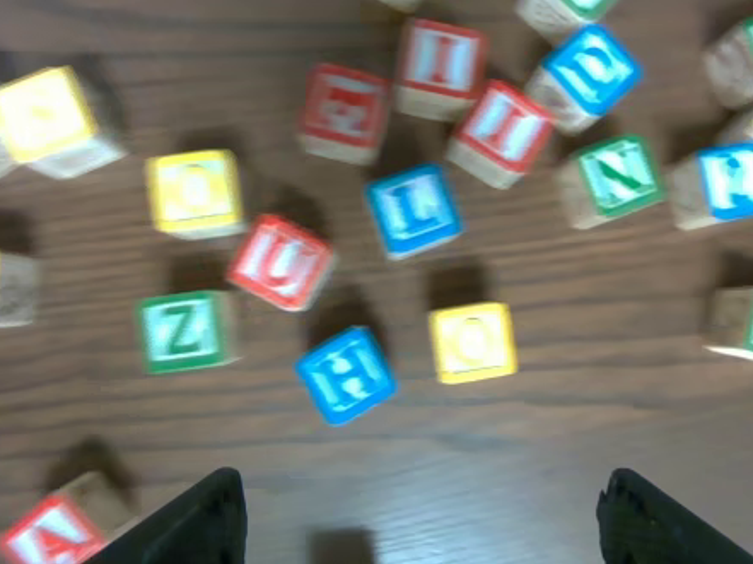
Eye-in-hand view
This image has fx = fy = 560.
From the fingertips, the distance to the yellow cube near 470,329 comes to five inches.
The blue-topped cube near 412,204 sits six inches from the gripper's fingertips.
